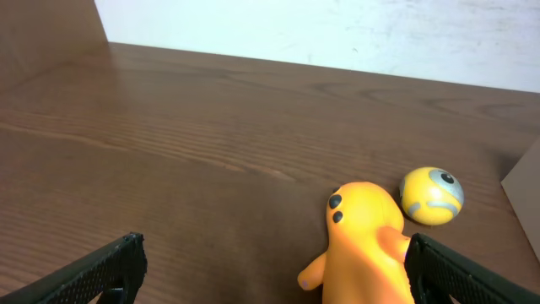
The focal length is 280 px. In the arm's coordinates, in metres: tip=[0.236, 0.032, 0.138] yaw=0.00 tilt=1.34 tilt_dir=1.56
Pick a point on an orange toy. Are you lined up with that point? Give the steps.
Orange toy: pixel (359, 269)
Spot straight below the gripper: below the image
Gap right in the image ≈ 0.066 m
Gap up in the image ≈ 0.043 m
Image right, in the arm's axes = (cos(yaw), sin(yaw)) = (cos(0.00), sin(0.00)) = (1.000, 0.000)
Image up, in the arm's axes = (-sin(yaw), cos(yaw)) = (0.000, 1.000)
Move = gap right × image right + gap up × image up = 0.066 × (1.000, 0.000) + 0.043 × (0.000, 1.000) = (0.066, 0.043) m
Goal = tip + move = (0.236, 0.032) + (0.066, 0.043) = (0.302, 0.075) m
Length of the move = √(0.066² + 0.043²) = 0.079 m
Lined up (within 0.02 m)? 0.079 ≥ 0.02, so no
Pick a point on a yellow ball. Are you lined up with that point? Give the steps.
Yellow ball: pixel (430, 188)
Spot straight below the gripper: below the image
Gap right in the image ≈ 0.153 m
Gap up in the image ≈ 0.125 m
Image right, in the arm's axes = (cos(yaw), sin(yaw)) = (cos(0.00), sin(0.00)) = (1.000, 0.000)
Image up, in the arm's axes = (-sin(yaw), cos(yaw)) = (0.000, 1.000)
Move = gap right × image right + gap up × image up = 0.153 × (1.000, 0.000) + 0.125 × (0.000, 1.000) = (0.153, 0.125) m
Goal = tip + move = (0.236, 0.032) + (0.153, 0.125) = (0.389, 0.157) m
Length of the move = √(0.153² + 0.125²) = 0.198 m
Lined up (within 0.02 m)? 0.198 ≥ 0.02, so no
